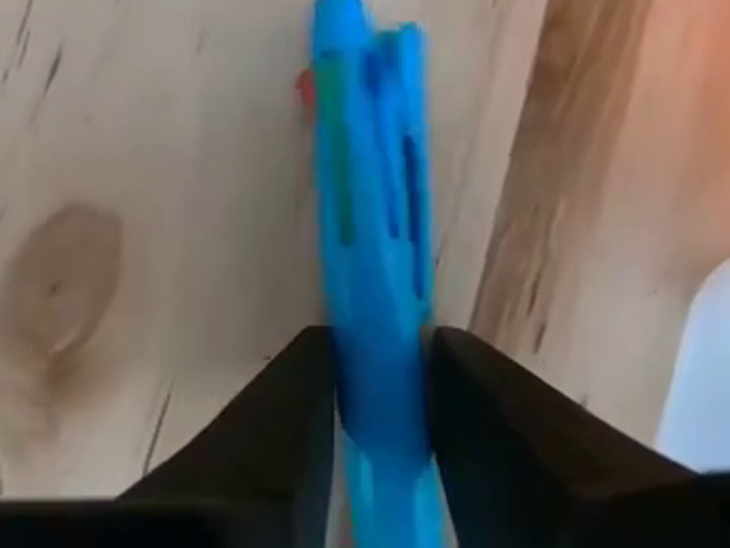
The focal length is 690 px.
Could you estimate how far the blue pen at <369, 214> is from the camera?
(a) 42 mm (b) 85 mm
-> b
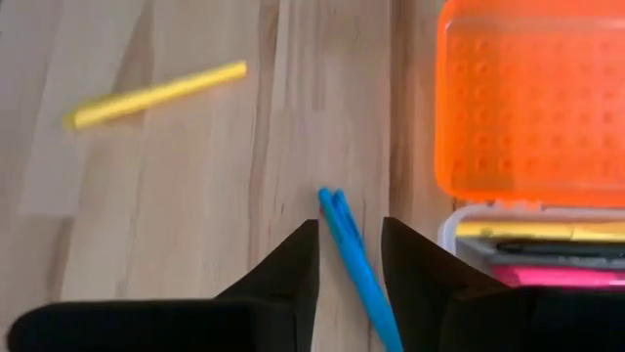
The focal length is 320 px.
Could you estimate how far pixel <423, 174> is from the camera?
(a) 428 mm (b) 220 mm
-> b
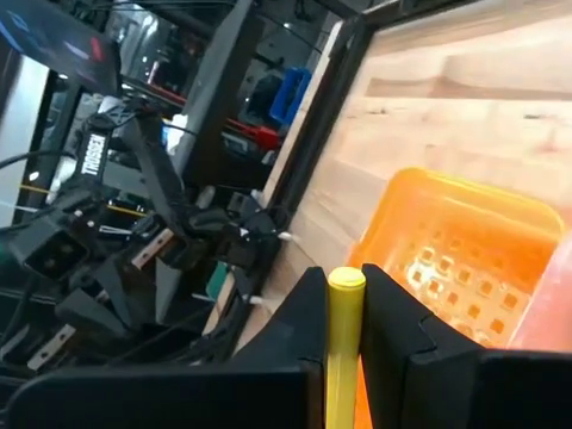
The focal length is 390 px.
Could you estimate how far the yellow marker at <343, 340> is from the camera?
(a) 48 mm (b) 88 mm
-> b
